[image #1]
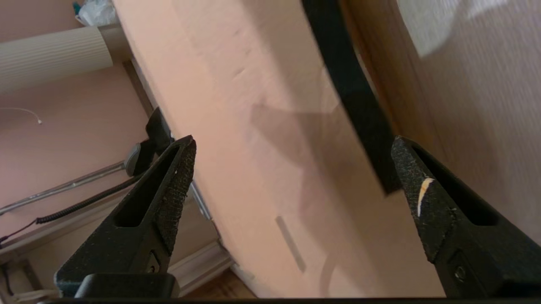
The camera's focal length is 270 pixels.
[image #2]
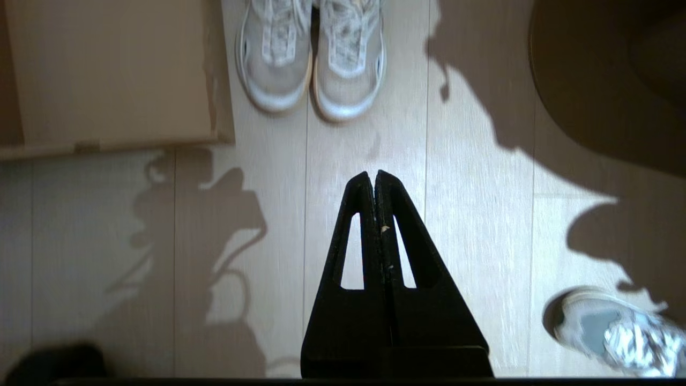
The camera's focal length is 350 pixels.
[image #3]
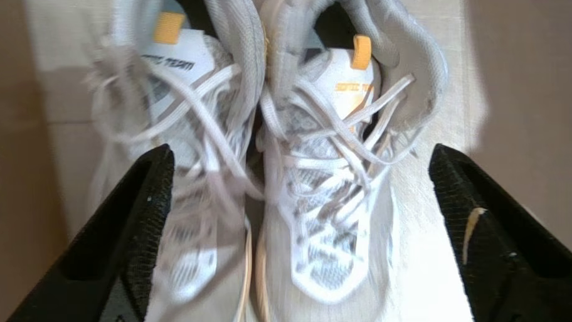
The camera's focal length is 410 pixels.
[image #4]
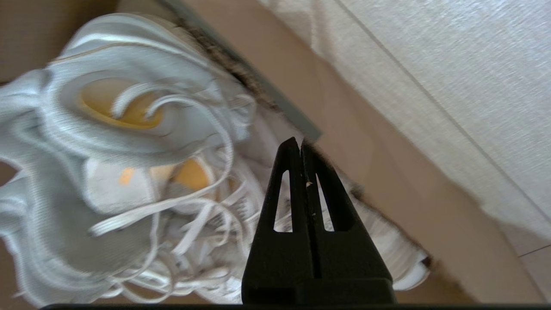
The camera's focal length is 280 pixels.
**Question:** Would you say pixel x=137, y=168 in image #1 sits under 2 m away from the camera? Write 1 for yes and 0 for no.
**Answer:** 1

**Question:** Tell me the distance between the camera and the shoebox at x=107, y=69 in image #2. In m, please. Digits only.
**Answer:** 0.55

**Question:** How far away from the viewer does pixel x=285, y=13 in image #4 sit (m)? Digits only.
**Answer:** 0.21

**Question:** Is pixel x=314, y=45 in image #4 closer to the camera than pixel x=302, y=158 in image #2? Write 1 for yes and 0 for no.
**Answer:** 1

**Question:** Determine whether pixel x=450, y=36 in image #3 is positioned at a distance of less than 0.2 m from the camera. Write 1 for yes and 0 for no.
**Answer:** 0

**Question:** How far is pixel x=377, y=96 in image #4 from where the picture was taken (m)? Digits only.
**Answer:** 0.23

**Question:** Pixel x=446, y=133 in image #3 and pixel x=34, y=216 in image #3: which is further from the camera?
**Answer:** pixel x=446, y=133 in image #3

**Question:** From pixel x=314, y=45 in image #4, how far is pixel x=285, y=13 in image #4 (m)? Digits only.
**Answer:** 0.03

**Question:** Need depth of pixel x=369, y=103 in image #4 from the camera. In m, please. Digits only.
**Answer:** 0.23

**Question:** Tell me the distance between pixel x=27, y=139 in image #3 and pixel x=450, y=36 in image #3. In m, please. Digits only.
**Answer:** 0.37

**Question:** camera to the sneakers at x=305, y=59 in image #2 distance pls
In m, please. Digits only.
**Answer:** 0.58

